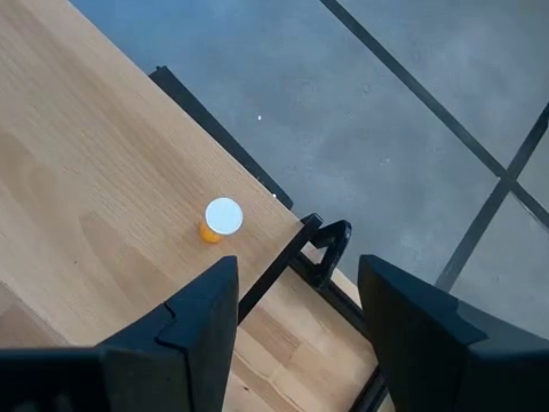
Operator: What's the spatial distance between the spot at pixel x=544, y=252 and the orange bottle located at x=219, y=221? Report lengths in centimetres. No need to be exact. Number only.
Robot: 205
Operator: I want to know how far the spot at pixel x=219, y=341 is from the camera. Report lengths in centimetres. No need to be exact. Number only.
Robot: 8
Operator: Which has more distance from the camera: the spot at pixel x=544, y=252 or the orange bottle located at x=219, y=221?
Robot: spot at pixel x=544, y=252
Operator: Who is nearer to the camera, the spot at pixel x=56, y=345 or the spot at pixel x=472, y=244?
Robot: spot at pixel x=56, y=345
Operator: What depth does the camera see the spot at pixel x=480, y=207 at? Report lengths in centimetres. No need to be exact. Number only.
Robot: 173
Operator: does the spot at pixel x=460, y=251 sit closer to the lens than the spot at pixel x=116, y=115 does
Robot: No.
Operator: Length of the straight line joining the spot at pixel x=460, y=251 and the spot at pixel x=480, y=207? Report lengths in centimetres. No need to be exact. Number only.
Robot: 26
